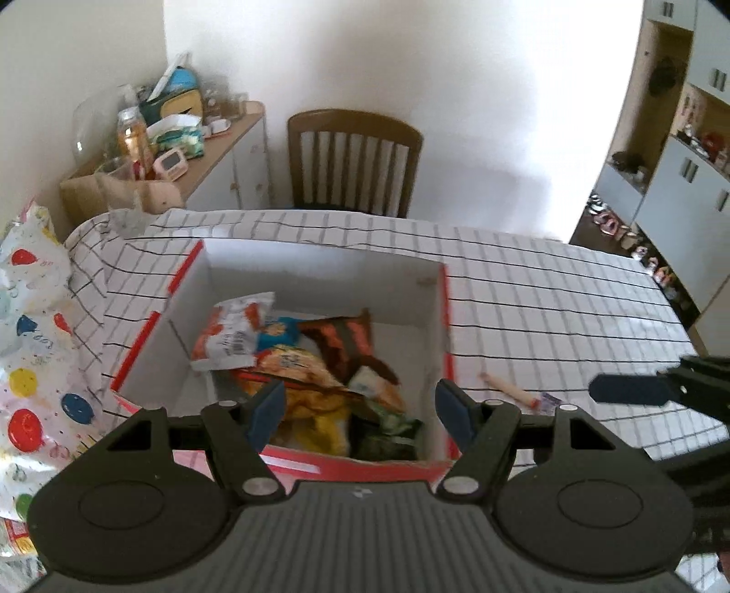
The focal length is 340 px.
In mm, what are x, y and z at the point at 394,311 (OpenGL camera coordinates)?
(40, -9, -401)

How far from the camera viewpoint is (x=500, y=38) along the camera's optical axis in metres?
0.750

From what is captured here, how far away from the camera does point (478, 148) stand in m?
1.052

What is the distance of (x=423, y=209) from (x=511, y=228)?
383mm

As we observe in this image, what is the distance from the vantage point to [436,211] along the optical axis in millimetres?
1252

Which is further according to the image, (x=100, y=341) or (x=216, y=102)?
(x=216, y=102)

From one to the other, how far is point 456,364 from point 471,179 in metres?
0.961

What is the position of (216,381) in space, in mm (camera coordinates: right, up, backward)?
(-139, -74, -304)

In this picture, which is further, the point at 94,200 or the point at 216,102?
the point at 216,102

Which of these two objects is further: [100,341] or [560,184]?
[560,184]

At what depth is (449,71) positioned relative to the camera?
2.831ft

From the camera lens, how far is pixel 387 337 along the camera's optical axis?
1.322 ft

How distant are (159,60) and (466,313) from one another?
1164mm

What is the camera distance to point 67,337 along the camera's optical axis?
1.018ft

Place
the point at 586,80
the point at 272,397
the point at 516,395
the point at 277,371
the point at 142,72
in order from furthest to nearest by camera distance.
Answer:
the point at 586,80 > the point at 142,72 > the point at 516,395 > the point at 277,371 > the point at 272,397

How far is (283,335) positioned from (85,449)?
24.0 centimetres

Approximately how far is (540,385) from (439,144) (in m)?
0.940

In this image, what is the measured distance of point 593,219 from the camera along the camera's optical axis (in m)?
2.204

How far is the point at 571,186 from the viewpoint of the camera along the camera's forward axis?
1109mm

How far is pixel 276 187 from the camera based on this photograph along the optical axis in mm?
1185

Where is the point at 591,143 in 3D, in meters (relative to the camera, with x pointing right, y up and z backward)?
(0.860, 0.602, -0.961)

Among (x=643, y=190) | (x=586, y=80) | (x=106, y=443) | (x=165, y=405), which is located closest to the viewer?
(x=106, y=443)

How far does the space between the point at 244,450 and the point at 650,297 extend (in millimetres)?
744
